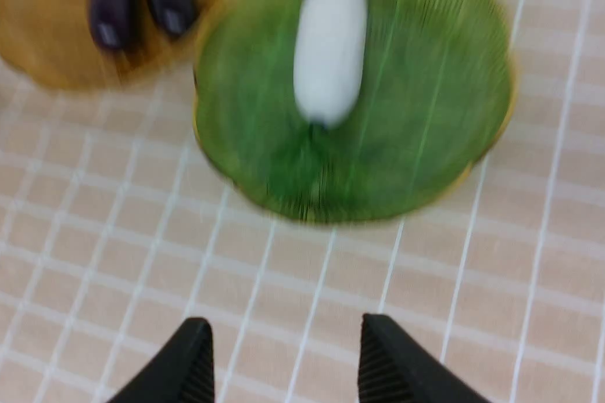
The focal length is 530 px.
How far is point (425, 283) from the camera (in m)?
0.37
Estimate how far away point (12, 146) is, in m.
0.49
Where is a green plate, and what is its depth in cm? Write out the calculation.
Position in the image: (360, 172)
Edges: (194, 111), (511, 111)
Span in pixels = 511 − 194 = 317 px
Physical span ≈ 22.7 cm
Depth = focal length × physical span / span in pixels = 530 × 22.7 / 317 = 38.0 cm
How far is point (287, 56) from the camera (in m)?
0.44
